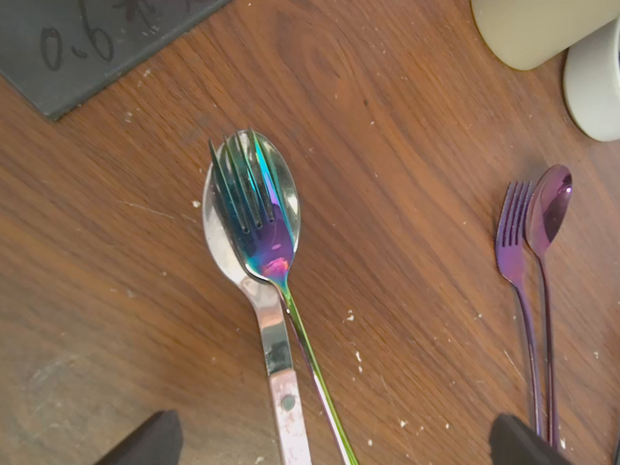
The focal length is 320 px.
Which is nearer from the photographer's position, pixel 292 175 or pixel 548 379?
pixel 292 175

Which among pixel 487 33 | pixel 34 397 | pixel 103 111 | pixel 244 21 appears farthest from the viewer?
pixel 487 33

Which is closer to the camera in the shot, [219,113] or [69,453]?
[69,453]

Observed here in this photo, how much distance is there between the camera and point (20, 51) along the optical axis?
0.448 ft

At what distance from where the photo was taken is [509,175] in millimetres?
231

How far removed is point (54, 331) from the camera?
12.9cm

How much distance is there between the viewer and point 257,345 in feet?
0.508

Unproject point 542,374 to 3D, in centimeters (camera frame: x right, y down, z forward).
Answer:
(16.9, 9.6, 21.9)

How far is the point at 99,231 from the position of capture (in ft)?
0.458

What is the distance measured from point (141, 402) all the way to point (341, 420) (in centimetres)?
9.4

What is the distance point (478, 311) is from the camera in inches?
8.25

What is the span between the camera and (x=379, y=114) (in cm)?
20.0

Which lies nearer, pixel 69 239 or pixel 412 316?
pixel 69 239

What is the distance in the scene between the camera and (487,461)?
200 millimetres

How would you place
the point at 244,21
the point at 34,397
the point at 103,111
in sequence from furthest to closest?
the point at 244,21 → the point at 103,111 → the point at 34,397

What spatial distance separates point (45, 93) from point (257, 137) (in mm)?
84

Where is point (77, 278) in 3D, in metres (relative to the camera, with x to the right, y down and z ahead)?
(-0.092, 0.017, 0.135)

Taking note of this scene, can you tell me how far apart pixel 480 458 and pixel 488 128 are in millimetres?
211

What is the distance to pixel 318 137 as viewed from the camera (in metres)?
0.184

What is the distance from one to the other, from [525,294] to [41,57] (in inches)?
11.65

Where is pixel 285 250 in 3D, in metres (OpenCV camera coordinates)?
(-0.011, 0.009, 0.153)

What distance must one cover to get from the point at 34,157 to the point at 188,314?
0.276ft

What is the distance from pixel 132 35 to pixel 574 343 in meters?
0.342
